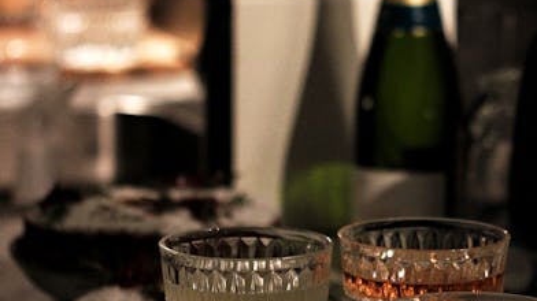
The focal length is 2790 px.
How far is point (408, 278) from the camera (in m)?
1.729
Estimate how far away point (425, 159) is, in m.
2.293
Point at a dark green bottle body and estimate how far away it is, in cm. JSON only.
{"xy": [407, 118], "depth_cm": 229.8}
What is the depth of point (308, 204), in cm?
237.0
